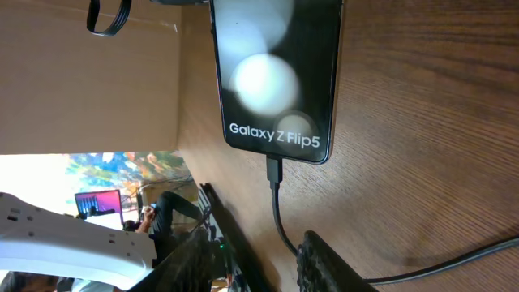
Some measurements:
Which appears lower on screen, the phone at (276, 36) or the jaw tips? the jaw tips
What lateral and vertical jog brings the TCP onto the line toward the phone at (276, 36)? right 0.010 m, up 0.066 m
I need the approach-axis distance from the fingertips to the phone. 0.073 m
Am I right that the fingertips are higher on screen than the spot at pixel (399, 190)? no
